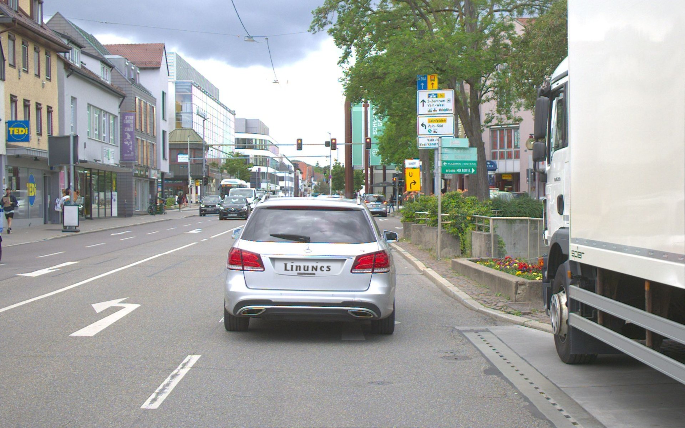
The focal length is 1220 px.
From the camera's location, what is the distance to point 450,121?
160ft

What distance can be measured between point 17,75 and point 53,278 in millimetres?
32301

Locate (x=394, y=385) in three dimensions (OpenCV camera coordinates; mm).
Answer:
(438, 1417, 9907)

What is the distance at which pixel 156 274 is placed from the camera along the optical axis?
22515mm

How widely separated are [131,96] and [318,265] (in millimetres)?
69167

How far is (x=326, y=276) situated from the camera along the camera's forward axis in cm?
1184

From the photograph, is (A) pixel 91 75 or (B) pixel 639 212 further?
(A) pixel 91 75

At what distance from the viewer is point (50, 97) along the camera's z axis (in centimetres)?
5742

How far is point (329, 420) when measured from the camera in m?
8.10

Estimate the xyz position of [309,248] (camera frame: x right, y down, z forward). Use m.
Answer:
(-0.30, 0.37, 11.98)

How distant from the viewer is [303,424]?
318 inches

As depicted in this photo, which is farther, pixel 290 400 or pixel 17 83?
pixel 17 83

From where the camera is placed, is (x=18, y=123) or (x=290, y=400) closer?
(x=290, y=400)

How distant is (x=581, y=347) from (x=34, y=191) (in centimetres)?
4641

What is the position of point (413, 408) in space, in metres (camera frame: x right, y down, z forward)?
(0.52, 1.41, 8.72)

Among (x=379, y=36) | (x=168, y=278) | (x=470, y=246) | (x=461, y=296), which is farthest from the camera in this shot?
(x=379, y=36)

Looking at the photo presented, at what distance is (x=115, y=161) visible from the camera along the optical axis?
6811cm

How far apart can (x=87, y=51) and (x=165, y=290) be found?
50183 mm

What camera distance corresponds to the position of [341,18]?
180 feet

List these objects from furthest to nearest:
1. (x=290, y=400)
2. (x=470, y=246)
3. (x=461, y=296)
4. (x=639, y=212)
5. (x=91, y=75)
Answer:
(x=91, y=75)
(x=470, y=246)
(x=461, y=296)
(x=290, y=400)
(x=639, y=212)

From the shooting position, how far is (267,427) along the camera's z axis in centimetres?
791

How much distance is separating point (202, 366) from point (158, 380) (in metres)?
0.82

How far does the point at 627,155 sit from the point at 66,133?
54.7 m
